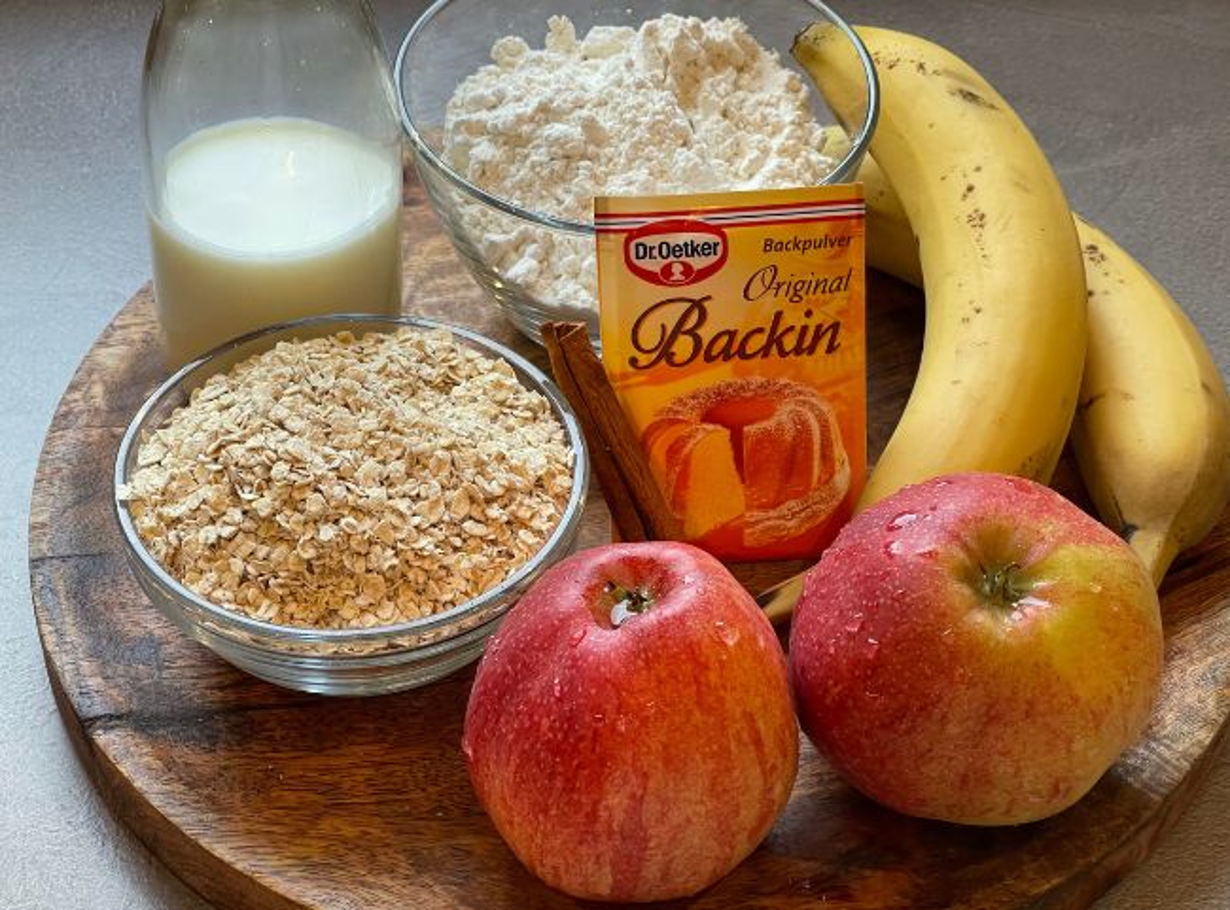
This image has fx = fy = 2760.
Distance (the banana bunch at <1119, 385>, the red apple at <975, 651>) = 6 in.
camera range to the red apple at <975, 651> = 24 in.
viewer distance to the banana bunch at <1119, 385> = 30 in.
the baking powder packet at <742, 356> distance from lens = 28 in.
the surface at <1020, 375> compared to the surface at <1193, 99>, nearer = The surface at <1020, 375>.
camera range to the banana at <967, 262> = 30 in.
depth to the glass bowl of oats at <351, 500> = 27 in.
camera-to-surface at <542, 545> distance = 27 in.
